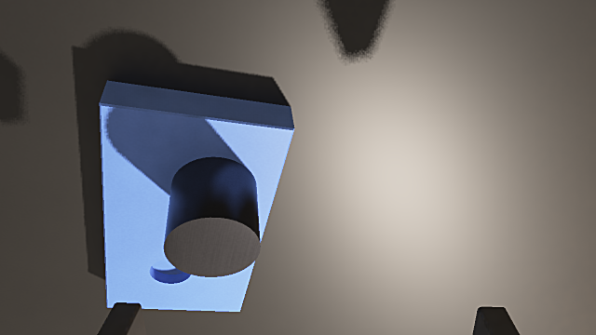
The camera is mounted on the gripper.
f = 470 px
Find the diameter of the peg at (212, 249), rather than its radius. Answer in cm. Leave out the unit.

3

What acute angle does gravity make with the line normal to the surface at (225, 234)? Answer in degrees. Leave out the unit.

0

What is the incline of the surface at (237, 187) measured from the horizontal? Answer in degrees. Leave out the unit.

90

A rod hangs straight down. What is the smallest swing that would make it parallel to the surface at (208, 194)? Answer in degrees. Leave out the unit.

0

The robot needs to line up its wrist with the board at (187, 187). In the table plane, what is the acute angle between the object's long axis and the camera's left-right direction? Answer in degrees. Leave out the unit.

76

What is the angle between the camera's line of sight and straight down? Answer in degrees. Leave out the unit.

43

